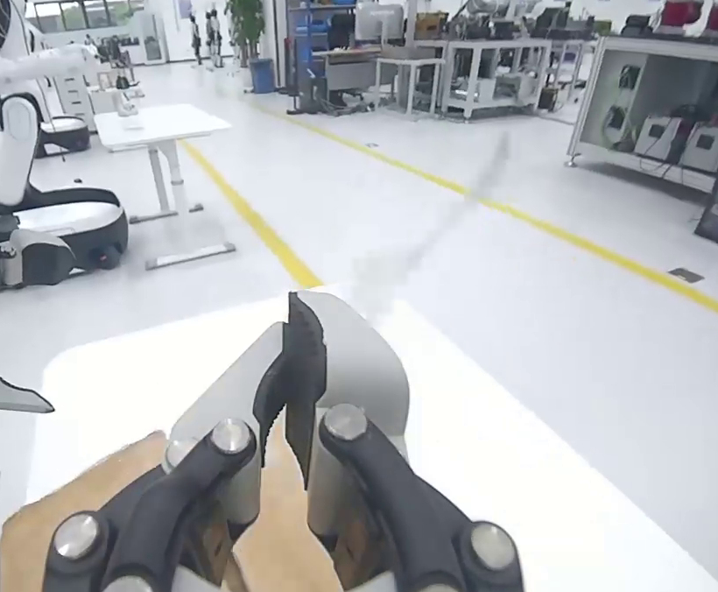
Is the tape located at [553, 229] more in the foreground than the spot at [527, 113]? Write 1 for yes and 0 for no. 1
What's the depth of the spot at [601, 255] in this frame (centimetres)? It's roughly 225.0 cm from the lens.
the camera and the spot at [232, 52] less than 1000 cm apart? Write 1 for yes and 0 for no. 1
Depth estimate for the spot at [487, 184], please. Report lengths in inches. The depth is 122.8 in.
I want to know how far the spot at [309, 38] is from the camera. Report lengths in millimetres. Somewhere near 5483 mm.
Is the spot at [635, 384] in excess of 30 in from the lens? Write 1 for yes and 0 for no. 1
